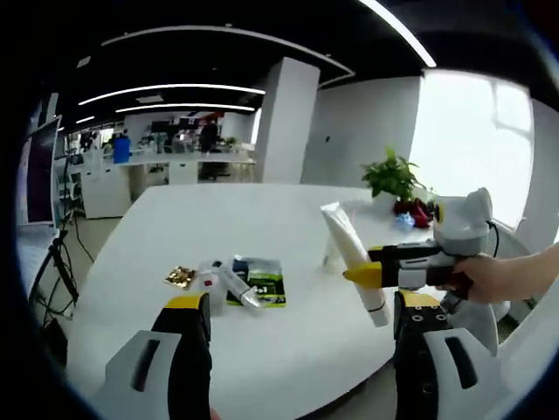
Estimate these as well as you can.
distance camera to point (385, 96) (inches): 84
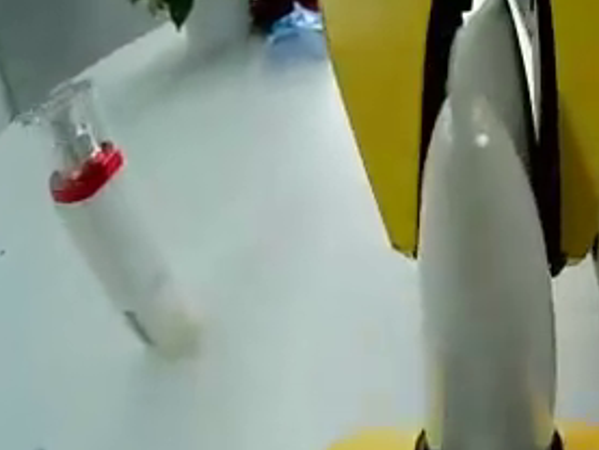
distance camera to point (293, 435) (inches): 9
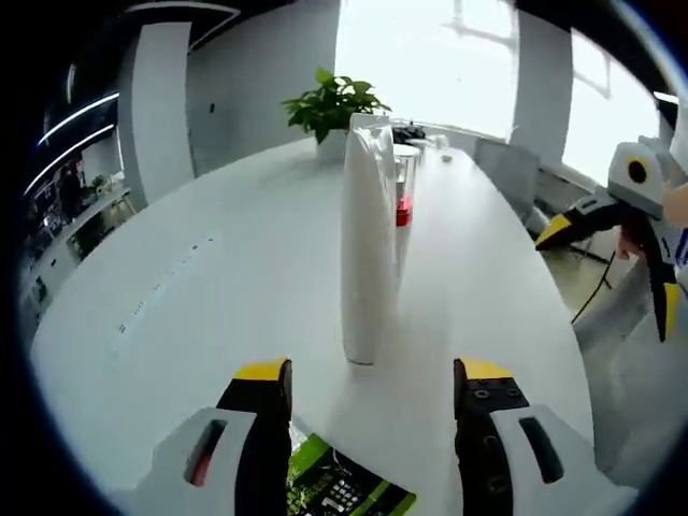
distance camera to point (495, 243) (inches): 15
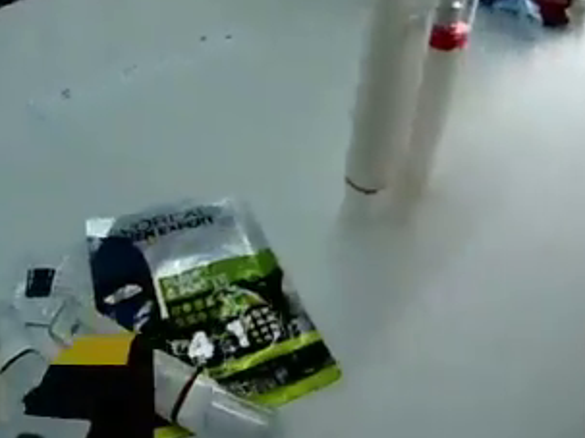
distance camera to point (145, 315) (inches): 9
